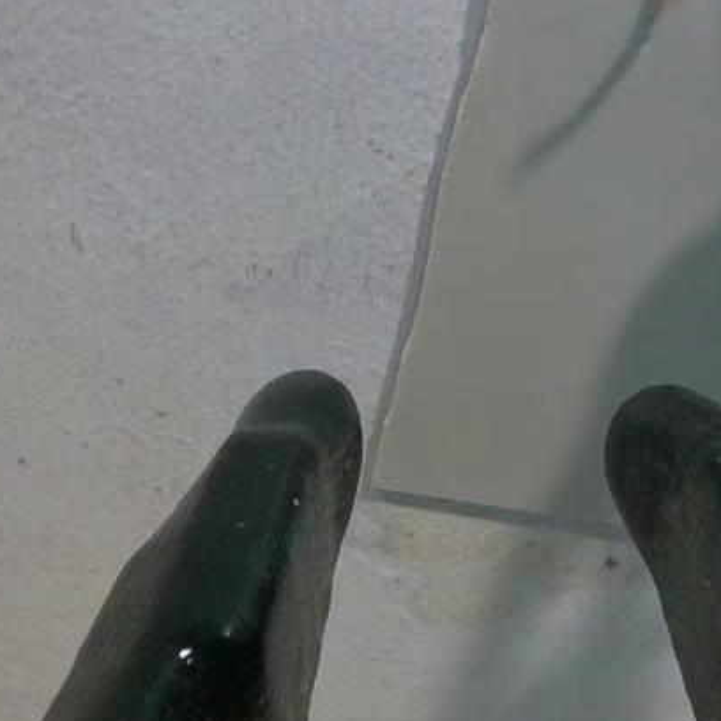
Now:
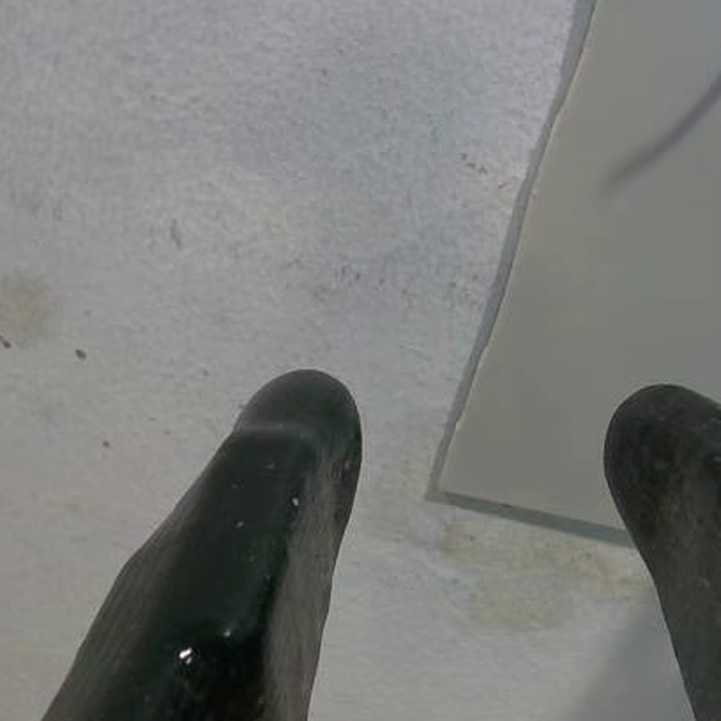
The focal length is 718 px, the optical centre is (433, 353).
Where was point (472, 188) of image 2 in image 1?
[381, 175]
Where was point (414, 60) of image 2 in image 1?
[310, 45]
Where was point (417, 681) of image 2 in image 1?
[367, 683]
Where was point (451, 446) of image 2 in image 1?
[381, 442]
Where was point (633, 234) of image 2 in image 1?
[550, 215]
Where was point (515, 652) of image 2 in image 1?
[464, 648]
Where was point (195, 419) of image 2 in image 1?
[113, 430]
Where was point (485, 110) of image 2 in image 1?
[387, 93]
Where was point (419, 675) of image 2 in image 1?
[369, 678]
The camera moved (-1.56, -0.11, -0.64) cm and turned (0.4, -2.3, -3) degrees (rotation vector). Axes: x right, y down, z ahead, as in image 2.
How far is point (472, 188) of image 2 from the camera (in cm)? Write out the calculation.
In image 1: (381, 175)
Lens distortion: small
With the camera's turn undone = (381, 175) rotated by (-0.4, 2.3, 3) degrees = (419, 179)
Parallax in x = 419 - 472 = -53 px
Pixels from centre = 419 - 433 = -14 px
Depth = (focal length · move right - pixels from centre · move ahead) / parallax = (718 · (-1.56) - (-14) · (-0.64)) / (-53) = (-1120.08 - 8.96) / (-53) = -1129.04 / (-53) = 21.3 cm
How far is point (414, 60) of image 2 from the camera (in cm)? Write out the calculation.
In image 1: (310, 45)
Lens distortion: small
With the camera's turn undone = (310, 45) rotated by (-0.4, 2.3, 3) degrees = (356, 47)
Parallax in x = 356 - 414 = -58 px
Pixels from centre = 356 - 433 = -77 px
Depth = (focal length · move right - pixels from centre · move ahead) / parallax = (718 · (-1.56) - (-77) · (-0.64)) / (-58) = (-1120.08 - 49.28) / (-58) = -1169.36 / (-58) = 20.2 cm
